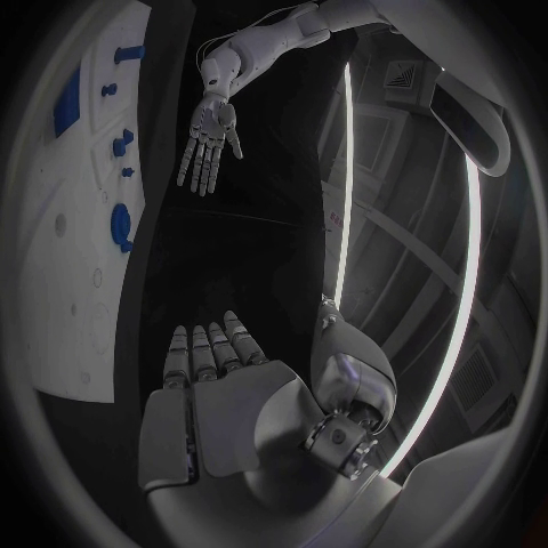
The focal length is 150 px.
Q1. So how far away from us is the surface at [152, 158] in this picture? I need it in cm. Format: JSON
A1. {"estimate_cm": 35.9}

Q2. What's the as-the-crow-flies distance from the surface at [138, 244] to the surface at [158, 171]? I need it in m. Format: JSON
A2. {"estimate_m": 0.269}

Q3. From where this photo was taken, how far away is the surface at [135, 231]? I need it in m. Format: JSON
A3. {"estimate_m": 0.326}

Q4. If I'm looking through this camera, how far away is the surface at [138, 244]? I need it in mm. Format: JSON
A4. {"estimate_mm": 359}

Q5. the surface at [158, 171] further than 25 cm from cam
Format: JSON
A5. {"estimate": true}

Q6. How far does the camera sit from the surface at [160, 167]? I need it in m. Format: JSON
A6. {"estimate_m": 0.477}

